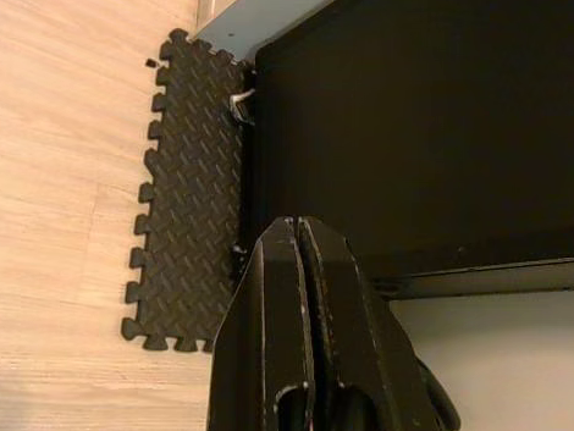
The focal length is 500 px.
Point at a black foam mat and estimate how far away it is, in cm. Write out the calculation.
Pixel: (192, 213)
Edges: (173, 347), (206, 43)
Span in pixels = sqrt((206 - 173)^2 + (347 - 43)^2) = 306 px
True span ≈ 56.4 cm
Depth = focal length * true span / span in pixels = 500 * 56.4 / 306 = 92.2 cm
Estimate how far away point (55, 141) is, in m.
0.759
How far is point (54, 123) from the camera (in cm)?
76.6
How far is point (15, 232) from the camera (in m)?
0.692
